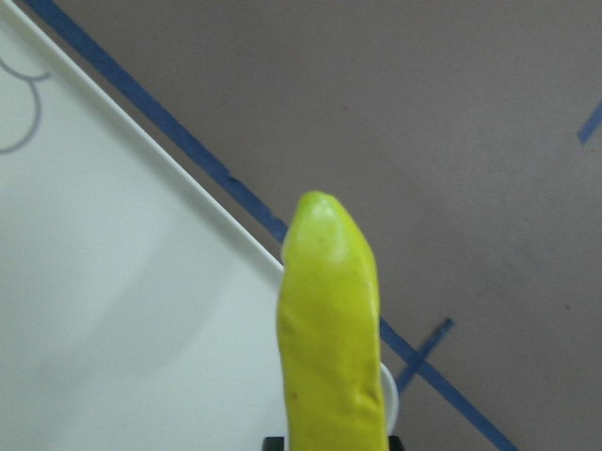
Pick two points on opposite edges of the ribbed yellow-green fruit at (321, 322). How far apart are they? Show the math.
Actual span ≈ 3.5 cm
Edge pixels: (278, 325), (378, 319)
Apparent span = √((378 − 278)² + (325 − 319)²) = 100 px
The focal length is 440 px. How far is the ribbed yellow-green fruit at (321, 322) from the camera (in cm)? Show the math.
Depth = focal length × actual span / apparent span = 440 × 3.5 / 100 = 15.4 cm
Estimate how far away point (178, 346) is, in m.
0.239
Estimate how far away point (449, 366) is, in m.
0.300
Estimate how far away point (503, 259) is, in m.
0.310
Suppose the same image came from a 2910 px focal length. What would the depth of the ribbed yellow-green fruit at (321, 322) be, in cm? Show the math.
Depth = focal length × actual span / apparent span = 2910 × 3.5 / 100 = 101.8 cm
